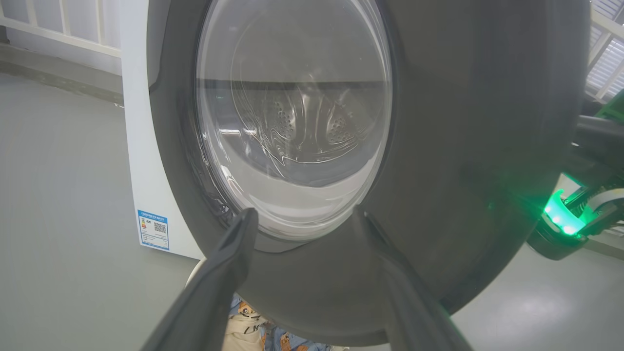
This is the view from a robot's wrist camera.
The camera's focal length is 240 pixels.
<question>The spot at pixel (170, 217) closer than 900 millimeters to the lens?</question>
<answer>Yep.</answer>
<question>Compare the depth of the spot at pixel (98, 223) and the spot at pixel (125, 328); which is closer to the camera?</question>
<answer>spot at pixel (125, 328)</answer>
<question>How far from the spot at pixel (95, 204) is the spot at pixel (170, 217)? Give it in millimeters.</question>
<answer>342</answer>
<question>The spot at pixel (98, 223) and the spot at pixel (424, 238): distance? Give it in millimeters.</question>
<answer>802</answer>
